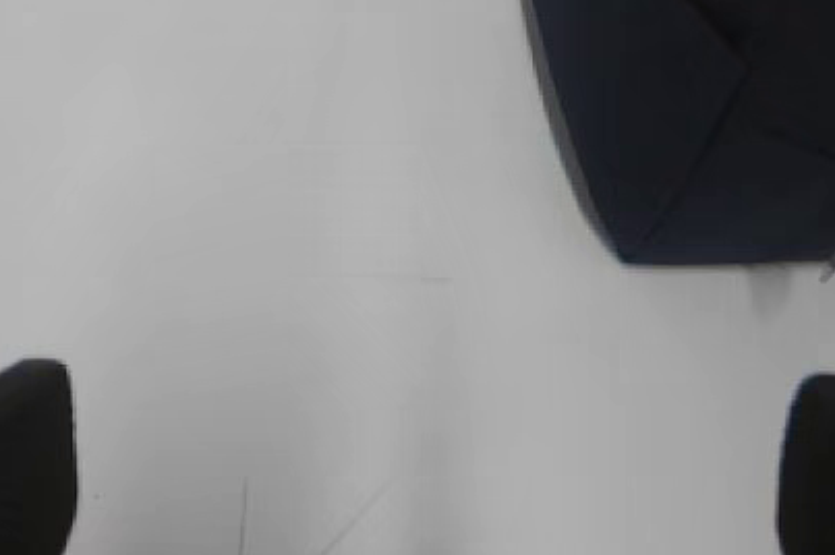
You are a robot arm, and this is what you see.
How far apart are the jaw tips and the lunch bag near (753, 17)?
a. 39.3 cm
b. 21.4 cm
Answer: b. 21.4 cm
